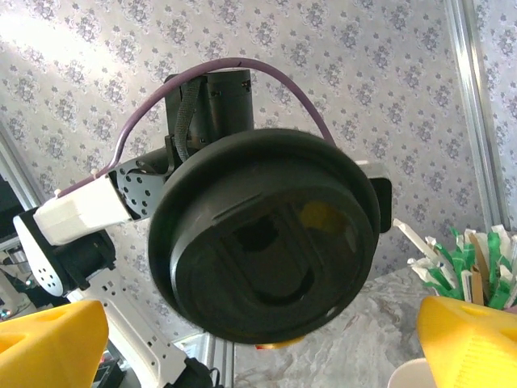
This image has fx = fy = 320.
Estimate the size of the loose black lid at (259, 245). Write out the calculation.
Real span ~ 7.7 cm
Edge pixels: (224, 338), (303, 133)
Apparent span = sqrt((303 - 224)**2 + (338 - 133)**2) = 220 px
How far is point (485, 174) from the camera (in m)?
0.76
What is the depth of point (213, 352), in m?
0.72
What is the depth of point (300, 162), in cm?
10.2
